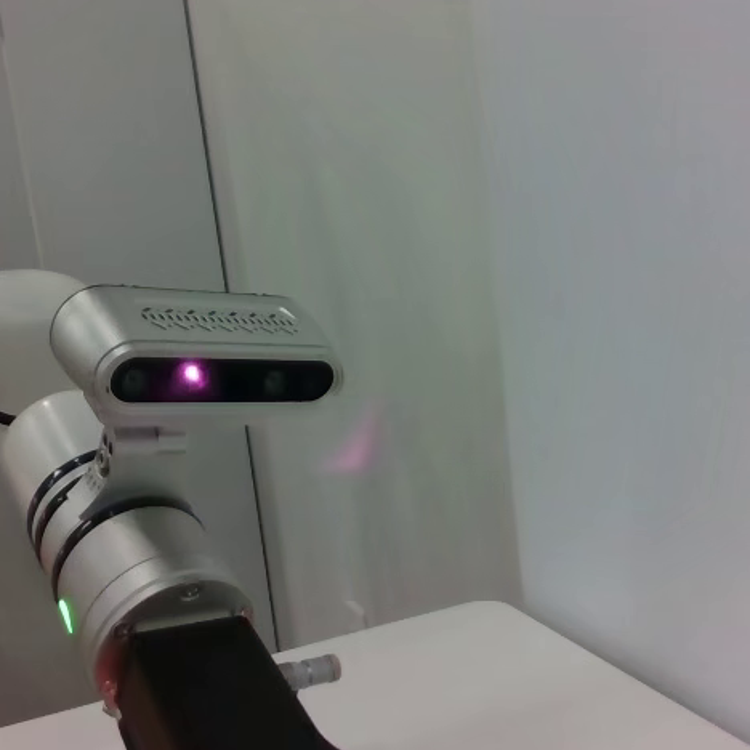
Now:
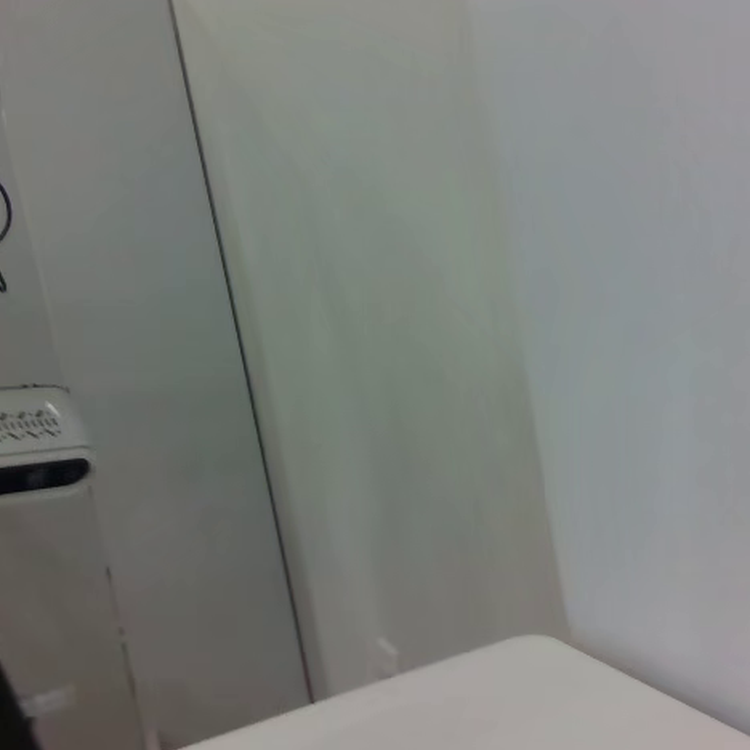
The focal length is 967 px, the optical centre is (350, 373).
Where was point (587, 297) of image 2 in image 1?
[559, 289]
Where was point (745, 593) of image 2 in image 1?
[683, 573]
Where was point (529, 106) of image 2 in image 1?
[518, 104]
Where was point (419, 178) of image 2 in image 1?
[411, 161]
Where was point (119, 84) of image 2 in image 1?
[124, 42]
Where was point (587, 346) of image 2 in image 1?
[556, 336]
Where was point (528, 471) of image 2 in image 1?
[496, 449]
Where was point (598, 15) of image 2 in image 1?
[586, 25]
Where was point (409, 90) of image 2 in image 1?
[407, 75]
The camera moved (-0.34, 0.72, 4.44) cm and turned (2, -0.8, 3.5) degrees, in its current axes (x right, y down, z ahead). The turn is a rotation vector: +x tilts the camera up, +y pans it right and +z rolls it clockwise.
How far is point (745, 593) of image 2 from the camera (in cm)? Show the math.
In image 1: (683, 573)
Lens distortion: small
Corrected for the turn = (683, 573) rotated by (-2, 0.8, -3.5) degrees = (714, 588)
Parallax in x = 714 - 745 = -31 px
Pixels from centre = 714 - 350 = 364 px
Depth = (focal length * move right - pixels from centre * move ahead) / parallax = (967 * (-0.34) - 364 * 4.44) / (-31) = (-328.78 - 1616.16) / (-31) = -1944.94 / (-31) = 62.7 cm
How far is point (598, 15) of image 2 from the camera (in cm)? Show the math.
In image 1: (586, 25)
Lens distortion: small
Corrected for the turn = (586, 25) rotated by (-2, 0.8, -3.5) degrees = (577, 48)
Parallax in y = 48 - 15 = 33 px
Pixels from centre = 48 - 373 = -325 px
Depth = (focal length * move down - pixels from centre * move ahead) / parallax = (967 * 0.72 - (-325) * 4.44) / 33 = (696.24 - (-1443)) / 33 = 2139.24 / 33 = 64.8 cm
